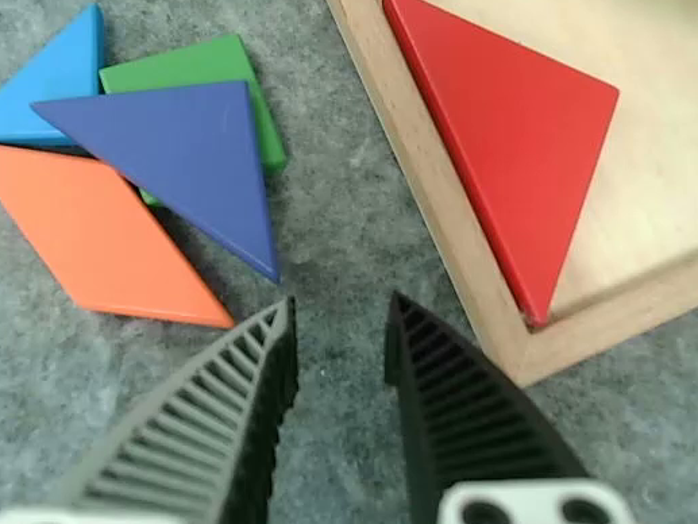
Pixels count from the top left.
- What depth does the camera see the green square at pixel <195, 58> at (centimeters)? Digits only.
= 14.2
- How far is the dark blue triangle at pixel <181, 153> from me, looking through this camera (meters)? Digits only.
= 0.131
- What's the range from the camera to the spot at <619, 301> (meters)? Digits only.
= 0.143
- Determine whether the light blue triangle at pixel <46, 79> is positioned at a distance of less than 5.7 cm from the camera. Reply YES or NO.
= NO
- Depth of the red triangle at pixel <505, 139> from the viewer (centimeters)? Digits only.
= 14.7
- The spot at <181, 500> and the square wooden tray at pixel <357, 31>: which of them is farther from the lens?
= square wooden tray at pixel <357, 31>
